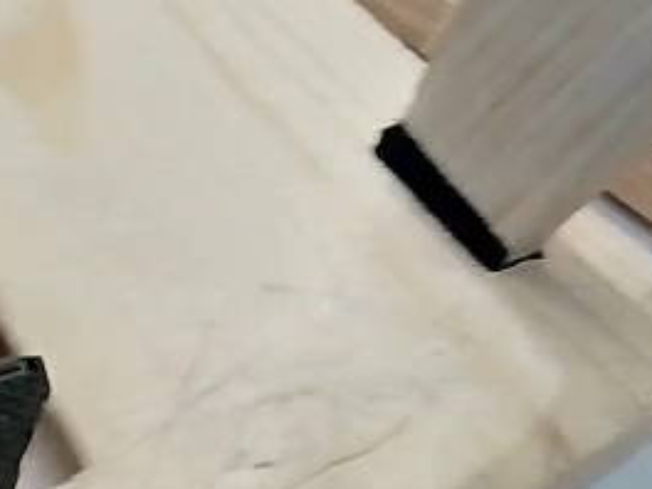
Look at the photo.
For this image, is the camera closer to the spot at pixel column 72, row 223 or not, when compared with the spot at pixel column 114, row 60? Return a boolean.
True

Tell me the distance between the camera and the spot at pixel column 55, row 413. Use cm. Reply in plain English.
Somewhere near 9 centimetres.

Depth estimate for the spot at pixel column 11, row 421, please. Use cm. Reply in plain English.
Looks like 8 centimetres.

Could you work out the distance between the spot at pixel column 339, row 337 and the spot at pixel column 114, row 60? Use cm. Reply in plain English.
Straight line: 7 centimetres.

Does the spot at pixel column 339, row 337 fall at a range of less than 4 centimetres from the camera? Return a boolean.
False

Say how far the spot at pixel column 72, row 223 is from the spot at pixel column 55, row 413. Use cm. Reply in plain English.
Estimated: 3 centimetres.

